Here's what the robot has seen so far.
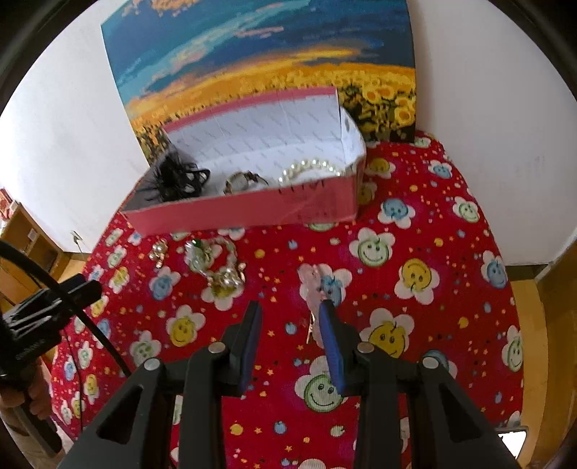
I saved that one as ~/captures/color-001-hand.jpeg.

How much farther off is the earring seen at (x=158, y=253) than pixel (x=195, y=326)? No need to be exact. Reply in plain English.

The camera's distance to the earring seen at (x=158, y=253) is greater than its distance to pixel (x=195, y=326) by 6 centimetres.

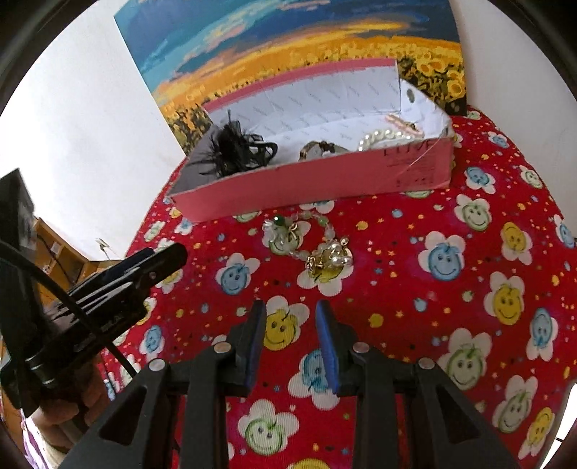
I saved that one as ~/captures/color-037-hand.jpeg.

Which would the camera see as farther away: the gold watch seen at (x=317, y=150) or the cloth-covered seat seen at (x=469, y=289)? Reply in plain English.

Of the two, the gold watch seen at (x=317, y=150) and the cloth-covered seat seen at (x=469, y=289), the farther is the gold watch.

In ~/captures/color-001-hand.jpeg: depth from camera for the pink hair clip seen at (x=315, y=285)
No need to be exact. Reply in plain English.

The scene depth at the pink hair clip seen at (x=315, y=285) is 17 centimetres.

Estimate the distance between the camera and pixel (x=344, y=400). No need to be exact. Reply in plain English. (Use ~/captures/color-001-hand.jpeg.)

From the lens, pixel (x=344, y=400) is about 11 centimetres away.

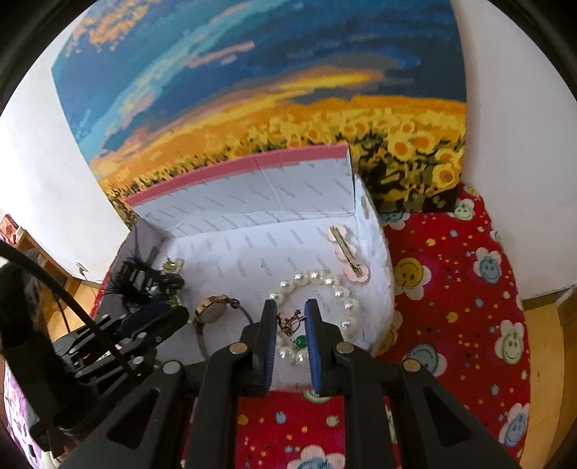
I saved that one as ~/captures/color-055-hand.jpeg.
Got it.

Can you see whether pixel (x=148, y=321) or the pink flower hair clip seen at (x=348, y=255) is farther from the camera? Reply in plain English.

Of pixel (x=148, y=321) and the pink flower hair clip seen at (x=348, y=255), the camera is farther from the pink flower hair clip seen at (x=348, y=255).

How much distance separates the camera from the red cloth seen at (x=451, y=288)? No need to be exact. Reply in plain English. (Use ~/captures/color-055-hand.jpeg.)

The red cloth seen at (x=451, y=288) is at a depth of 14 centimetres.

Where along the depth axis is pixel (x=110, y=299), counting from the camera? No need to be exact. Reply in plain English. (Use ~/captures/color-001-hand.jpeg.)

Pixel (x=110, y=299) sits 20 centimetres from the camera.

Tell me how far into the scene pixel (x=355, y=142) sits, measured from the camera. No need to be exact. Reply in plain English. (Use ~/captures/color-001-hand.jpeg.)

From the lens, pixel (x=355, y=142) is about 22 centimetres away.

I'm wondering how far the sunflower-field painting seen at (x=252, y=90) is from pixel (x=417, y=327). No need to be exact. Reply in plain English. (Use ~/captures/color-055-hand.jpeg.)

The real-world distance between pixel (x=417, y=327) and the sunflower-field painting seen at (x=252, y=90) is approximately 23 centimetres.

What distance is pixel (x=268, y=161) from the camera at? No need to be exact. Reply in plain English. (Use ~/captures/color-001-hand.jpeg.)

The distance between the camera and pixel (x=268, y=161) comes out to 28 centimetres.

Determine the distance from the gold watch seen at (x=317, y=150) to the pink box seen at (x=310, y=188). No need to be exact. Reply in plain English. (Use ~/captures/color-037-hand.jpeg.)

A straight line from the gold watch seen at (x=317, y=150) to the pink box seen at (x=310, y=188) would be 6 centimetres long.

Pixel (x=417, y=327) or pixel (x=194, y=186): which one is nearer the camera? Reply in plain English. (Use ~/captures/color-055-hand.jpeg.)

Pixel (x=417, y=327) and pixel (x=194, y=186) differ in depth, and the closer of them is pixel (x=417, y=327).

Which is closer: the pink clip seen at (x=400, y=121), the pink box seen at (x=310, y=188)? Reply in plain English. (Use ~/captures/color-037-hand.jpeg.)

Of the two, the pink clip seen at (x=400, y=121) and the pink box seen at (x=310, y=188), the one nearest the camera is the pink box.

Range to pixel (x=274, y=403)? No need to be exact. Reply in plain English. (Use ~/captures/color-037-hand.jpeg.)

The estimated depth of pixel (x=274, y=403) from the camera is 11 centimetres.

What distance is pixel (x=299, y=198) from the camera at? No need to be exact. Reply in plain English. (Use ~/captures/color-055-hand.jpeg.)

From the lens, pixel (x=299, y=198) is about 21 centimetres away.

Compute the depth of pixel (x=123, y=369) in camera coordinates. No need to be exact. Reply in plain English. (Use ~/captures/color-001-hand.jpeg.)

As far as I can tell, pixel (x=123, y=369) is 15 centimetres from the camera.

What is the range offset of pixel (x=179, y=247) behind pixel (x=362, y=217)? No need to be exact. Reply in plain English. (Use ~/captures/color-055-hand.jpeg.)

The range offset of pixel (x=179, y=247) beyond pixel (x=362, y=217) is 9 centimetres.

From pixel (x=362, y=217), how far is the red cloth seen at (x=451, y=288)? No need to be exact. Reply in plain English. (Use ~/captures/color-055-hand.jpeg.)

The distance from pixel (x=362, y=217) to the red cloth seen at (x=451, y=288) is 10 centimetres.

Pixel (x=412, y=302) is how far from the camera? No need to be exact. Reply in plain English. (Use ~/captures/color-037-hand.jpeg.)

In camera coordinates, pixel (x=412, y=302) has a depth of 12 centimetres.

